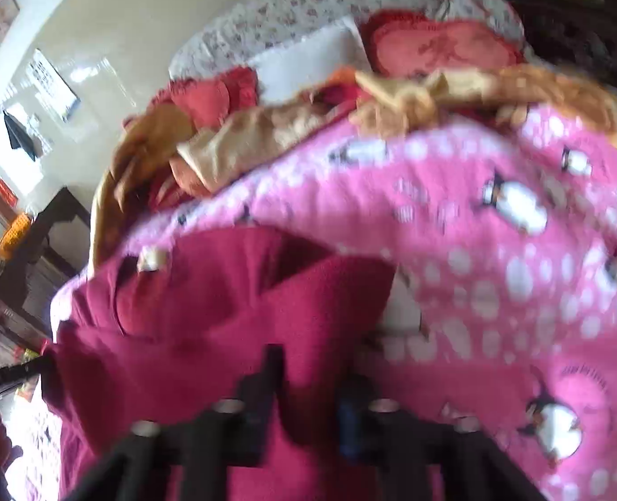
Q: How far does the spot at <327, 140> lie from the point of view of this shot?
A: Its depth is about 25.6 cm.
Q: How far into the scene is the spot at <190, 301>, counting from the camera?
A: 17.0 cm.
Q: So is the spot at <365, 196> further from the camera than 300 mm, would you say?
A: No
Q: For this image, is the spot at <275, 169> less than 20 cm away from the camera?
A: No
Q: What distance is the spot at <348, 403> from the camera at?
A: About 7.5 cm from the camera.
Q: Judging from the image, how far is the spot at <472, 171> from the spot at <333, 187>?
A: 9.9 cm or so.
